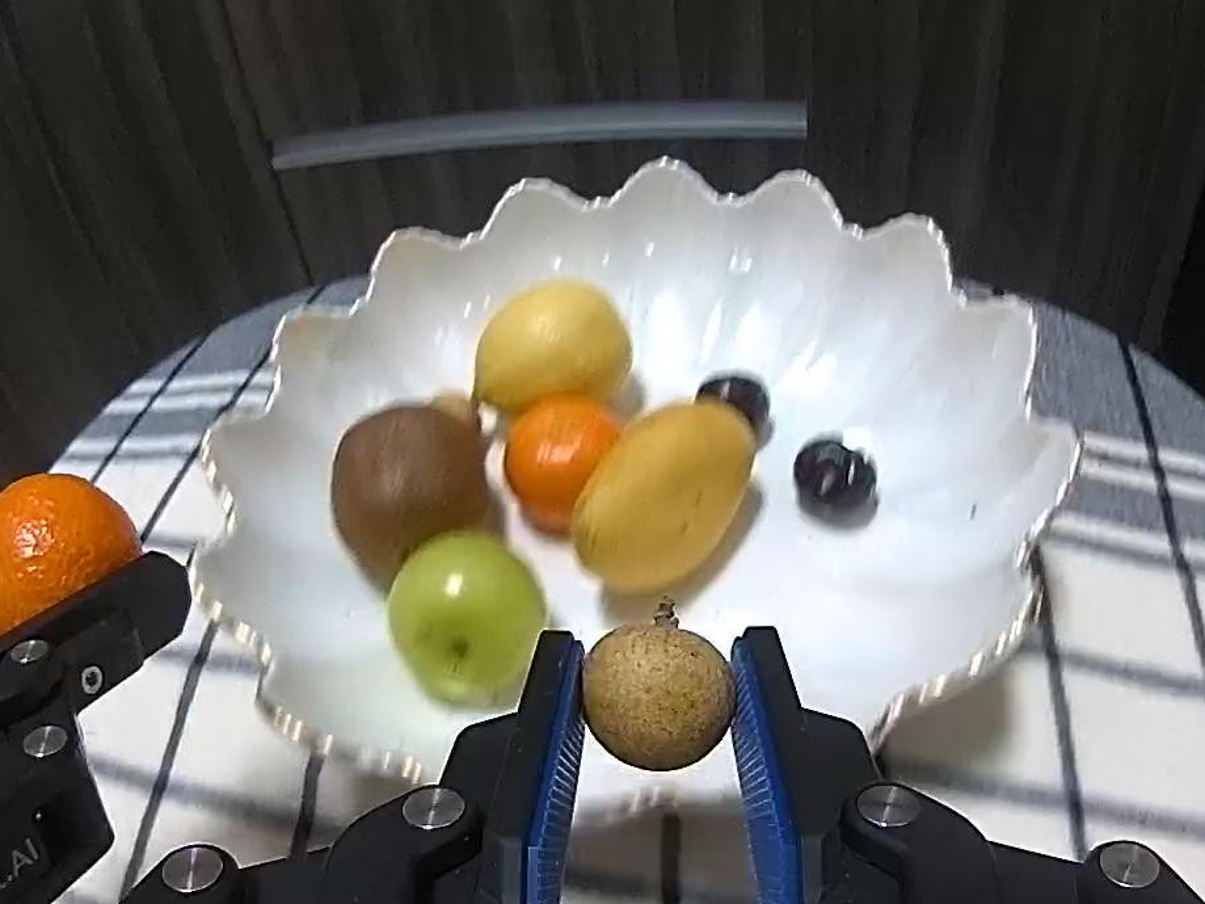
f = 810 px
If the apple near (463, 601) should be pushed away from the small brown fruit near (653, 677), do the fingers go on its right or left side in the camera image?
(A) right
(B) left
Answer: (A)
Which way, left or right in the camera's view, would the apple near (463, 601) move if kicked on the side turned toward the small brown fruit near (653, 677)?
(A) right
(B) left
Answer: (B)
